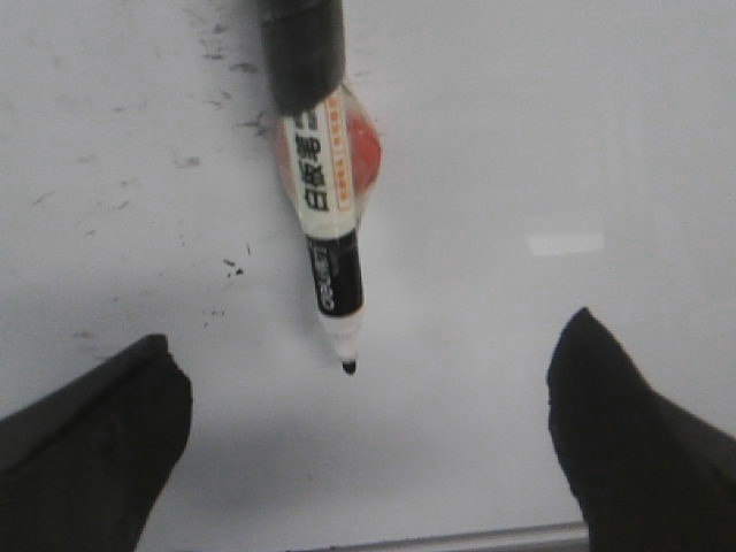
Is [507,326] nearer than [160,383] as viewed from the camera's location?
No

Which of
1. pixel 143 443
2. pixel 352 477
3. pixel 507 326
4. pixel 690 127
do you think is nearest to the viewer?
pixel 143 443

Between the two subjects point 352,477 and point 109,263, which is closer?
point 109,263

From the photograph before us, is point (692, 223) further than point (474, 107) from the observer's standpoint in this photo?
Yes

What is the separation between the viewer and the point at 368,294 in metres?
0.204

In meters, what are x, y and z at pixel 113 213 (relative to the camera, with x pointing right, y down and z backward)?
(-0.080, -0.012, -0.177)

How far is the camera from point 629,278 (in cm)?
20.8

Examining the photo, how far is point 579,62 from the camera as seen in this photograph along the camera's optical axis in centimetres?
16.2

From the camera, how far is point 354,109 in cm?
15.6

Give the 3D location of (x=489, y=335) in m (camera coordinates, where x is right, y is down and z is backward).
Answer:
(0.047, 0.033, -0.222)

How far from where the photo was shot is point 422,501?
11.36 inches

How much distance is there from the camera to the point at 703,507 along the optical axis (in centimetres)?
6.7

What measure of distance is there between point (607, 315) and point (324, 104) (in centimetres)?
14.5

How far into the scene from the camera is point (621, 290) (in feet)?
0.693

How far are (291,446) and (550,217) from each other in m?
0.153

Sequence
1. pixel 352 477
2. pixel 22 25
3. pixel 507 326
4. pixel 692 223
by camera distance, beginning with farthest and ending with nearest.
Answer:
pixel 352 477 → pixel 507 326 → pixel 692 223 → pixel 22 25

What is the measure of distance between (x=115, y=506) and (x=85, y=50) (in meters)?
0.117

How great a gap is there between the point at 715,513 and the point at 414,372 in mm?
169

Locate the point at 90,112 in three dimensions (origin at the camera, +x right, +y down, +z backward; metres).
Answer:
(-0.078, -0.039, -0.159)

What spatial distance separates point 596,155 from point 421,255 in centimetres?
6.4

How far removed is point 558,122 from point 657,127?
31mm

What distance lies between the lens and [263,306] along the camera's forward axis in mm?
202

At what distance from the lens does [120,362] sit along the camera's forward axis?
0.313 ft
